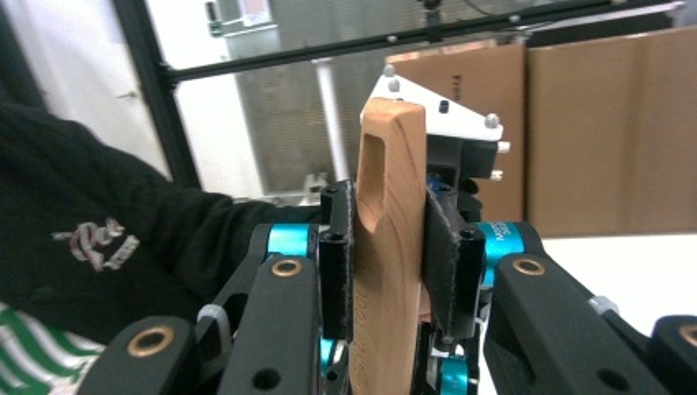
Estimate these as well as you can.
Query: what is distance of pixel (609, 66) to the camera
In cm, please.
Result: 143.9 cm
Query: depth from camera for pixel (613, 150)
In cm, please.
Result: 152.3 cm
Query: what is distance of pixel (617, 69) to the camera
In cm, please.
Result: 143.8 cm
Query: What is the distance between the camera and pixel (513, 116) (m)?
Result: 1.598 m
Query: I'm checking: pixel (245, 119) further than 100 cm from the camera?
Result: yes
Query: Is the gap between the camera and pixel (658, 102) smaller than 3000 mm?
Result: yes
